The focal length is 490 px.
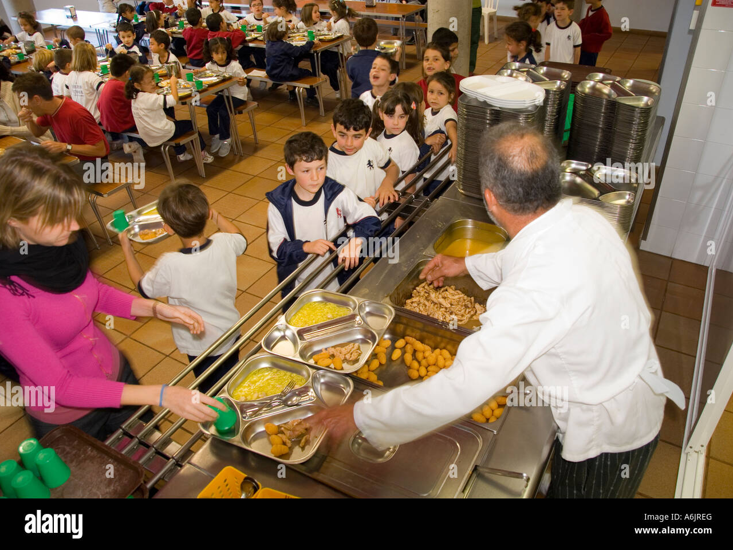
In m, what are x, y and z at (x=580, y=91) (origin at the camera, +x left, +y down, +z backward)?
(-1.18, -1.01, -2.72)

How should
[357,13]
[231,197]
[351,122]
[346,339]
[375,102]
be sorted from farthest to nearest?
[357,13] > [231,197] > [375,102] > [351,122] > [346,339]

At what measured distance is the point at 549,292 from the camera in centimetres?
140

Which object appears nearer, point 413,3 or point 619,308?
point 619,308

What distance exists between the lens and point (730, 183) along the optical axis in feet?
12.2

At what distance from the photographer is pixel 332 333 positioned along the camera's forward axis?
207 cm

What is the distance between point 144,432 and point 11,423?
2282 mm

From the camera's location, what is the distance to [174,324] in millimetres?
2683

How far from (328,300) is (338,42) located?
21.3ft

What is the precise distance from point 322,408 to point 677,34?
4.76 meters

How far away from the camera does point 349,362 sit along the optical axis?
6.39 feet

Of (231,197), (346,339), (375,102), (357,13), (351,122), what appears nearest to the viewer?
(346,339)

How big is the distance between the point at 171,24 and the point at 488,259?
9333 mm

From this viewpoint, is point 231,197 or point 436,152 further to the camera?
point 231,197

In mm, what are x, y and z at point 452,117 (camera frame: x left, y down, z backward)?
(-660, -1215, -3802)

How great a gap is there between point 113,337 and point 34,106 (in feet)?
7.54

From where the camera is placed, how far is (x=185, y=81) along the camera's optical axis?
6.11 meters

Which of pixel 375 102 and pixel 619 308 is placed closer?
pixel 619 308

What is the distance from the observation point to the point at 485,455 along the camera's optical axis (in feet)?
5.36

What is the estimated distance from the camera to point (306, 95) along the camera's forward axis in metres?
8.11

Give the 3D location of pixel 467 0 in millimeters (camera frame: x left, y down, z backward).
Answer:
(-1227, -3324, -5988)

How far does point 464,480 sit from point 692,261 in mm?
3793

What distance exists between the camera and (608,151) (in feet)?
9.02
